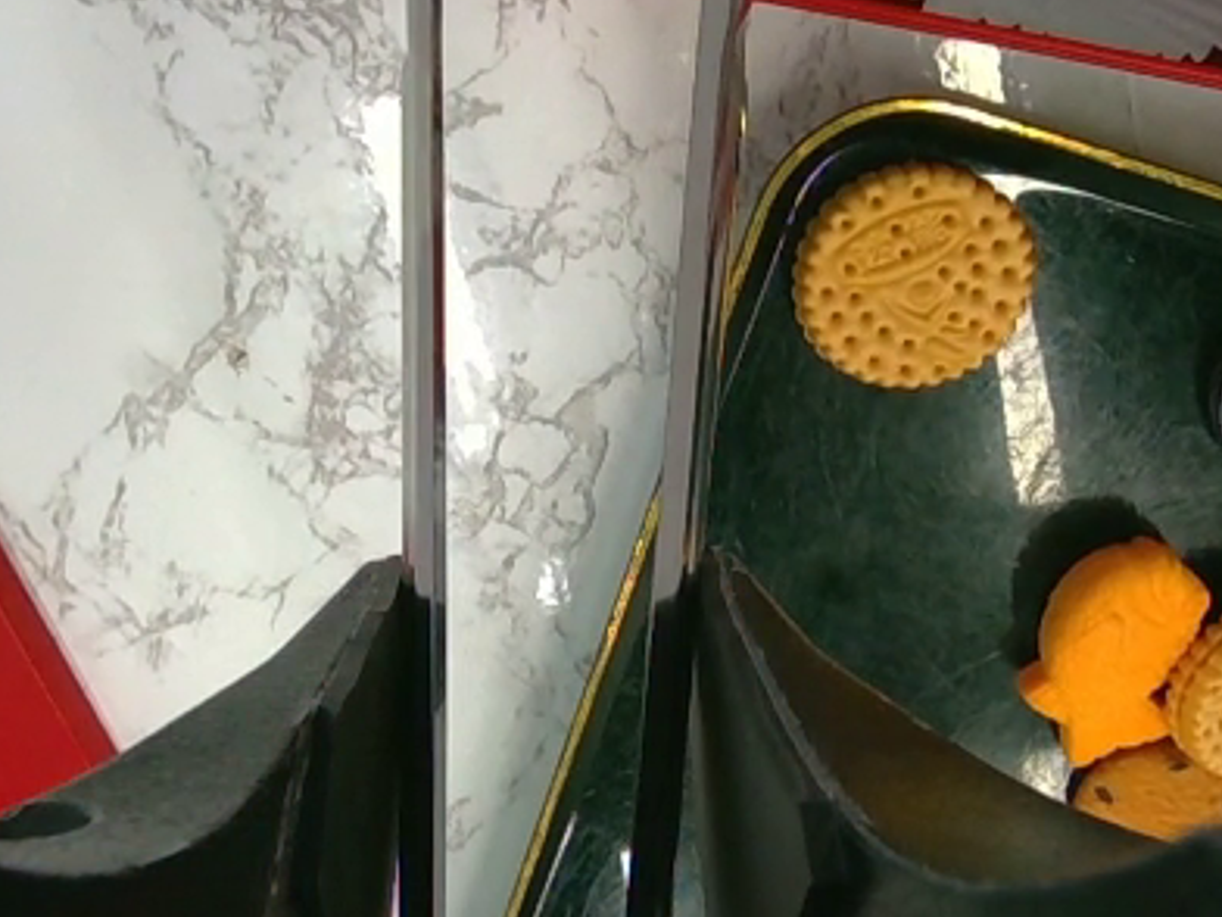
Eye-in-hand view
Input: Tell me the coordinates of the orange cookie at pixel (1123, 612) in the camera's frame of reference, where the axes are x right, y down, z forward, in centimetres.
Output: (12.3, 4.0, 26.7)
